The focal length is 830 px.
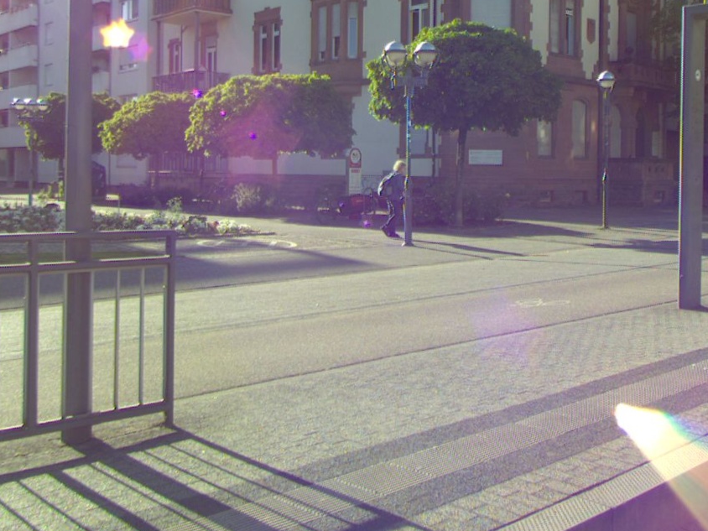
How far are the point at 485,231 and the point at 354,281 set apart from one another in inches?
359

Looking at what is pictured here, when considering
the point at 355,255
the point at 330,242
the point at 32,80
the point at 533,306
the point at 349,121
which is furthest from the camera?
the point at 32,80

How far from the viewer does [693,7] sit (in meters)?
7.86

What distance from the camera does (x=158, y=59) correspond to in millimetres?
40912

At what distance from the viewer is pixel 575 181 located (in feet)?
106

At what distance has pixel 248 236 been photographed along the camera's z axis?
54.2 feet

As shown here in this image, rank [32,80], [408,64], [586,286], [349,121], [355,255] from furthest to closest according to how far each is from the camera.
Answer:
1. [32,80]
2. [349,121]
3. [408,64]
4. [355,255]
5. [586,286]

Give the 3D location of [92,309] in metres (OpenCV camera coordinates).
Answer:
(-2.74, 0.44, 8.68)

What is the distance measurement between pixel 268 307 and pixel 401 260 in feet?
18.3

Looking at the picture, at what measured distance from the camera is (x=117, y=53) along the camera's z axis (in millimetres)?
48039

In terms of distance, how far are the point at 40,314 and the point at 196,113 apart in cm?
2023

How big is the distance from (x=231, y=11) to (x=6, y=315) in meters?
33.6

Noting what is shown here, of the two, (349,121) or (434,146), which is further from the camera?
(434,146)

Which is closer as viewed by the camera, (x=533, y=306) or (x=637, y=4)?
(x=533, y=306)

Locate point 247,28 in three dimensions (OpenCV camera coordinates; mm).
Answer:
(-5052, -10842, 38528)

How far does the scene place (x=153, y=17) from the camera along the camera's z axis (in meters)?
40.6

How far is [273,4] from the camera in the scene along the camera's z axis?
3702 centimetres

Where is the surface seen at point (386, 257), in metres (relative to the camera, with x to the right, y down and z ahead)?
(0.52, -0.13, 13.96)

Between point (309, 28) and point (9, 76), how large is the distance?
3364 cm

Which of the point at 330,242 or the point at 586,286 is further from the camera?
the point at 330,242

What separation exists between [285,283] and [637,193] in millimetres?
25085

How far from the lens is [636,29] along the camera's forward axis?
35.1 metres

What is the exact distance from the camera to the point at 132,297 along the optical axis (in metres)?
9.67
